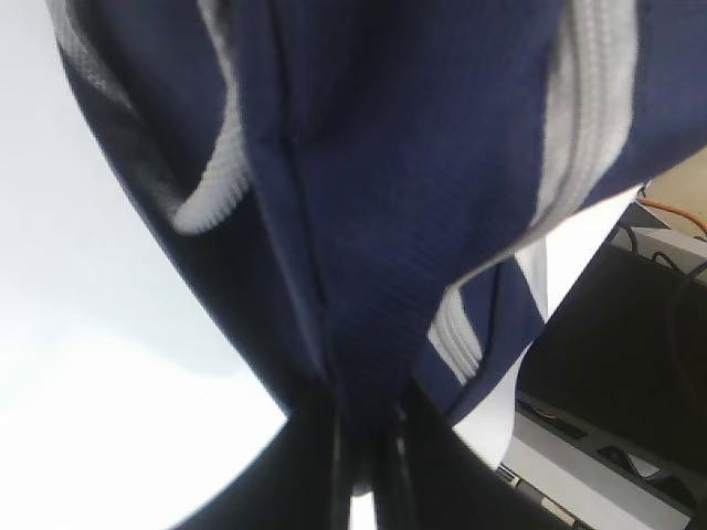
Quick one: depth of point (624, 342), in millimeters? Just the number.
692
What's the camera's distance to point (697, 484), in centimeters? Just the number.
58.8
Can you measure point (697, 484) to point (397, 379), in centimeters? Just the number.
65.1
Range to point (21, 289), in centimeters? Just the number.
27.3
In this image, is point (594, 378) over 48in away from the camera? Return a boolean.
False
